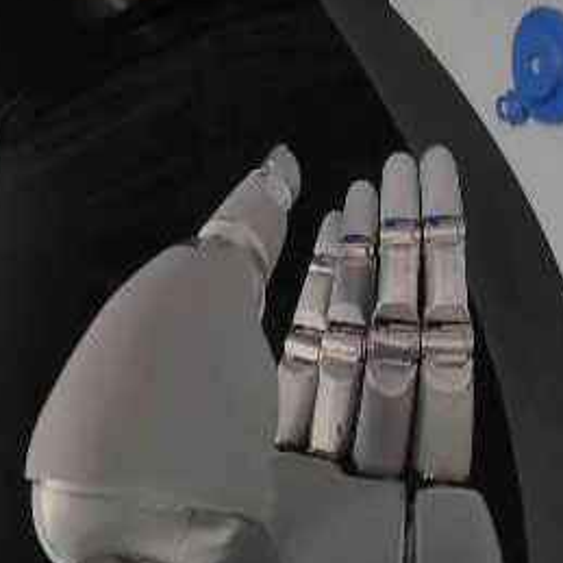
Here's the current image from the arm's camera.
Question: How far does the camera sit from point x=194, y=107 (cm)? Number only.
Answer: 89.9

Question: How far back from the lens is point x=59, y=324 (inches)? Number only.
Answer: 25.5

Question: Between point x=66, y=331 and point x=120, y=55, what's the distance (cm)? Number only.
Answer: 110.6

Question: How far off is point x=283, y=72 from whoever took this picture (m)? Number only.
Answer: 0.918

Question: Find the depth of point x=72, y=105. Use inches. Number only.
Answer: 42.2

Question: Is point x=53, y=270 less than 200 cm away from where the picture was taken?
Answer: yes

